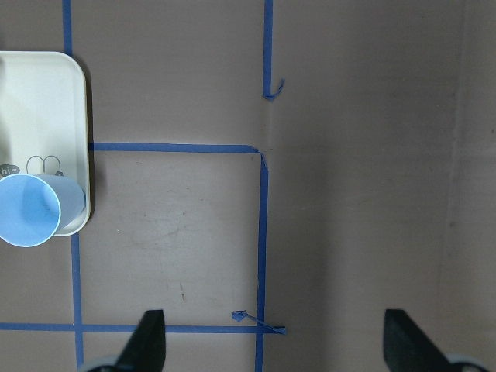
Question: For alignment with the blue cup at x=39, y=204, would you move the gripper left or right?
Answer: left

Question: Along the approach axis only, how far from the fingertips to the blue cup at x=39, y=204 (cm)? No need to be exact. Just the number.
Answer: 28

